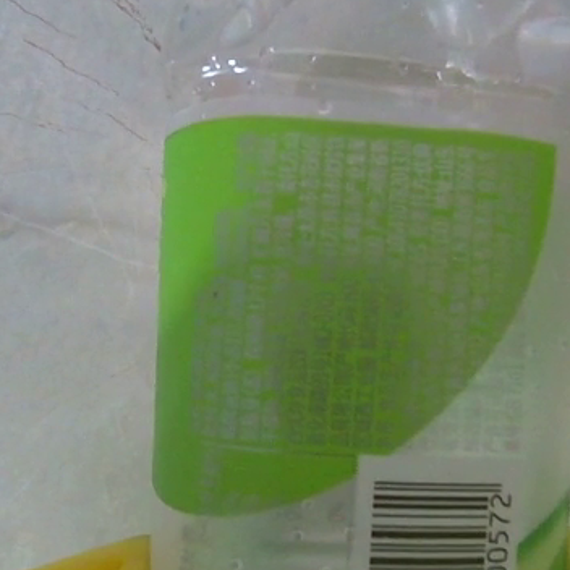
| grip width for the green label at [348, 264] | 38 mm |
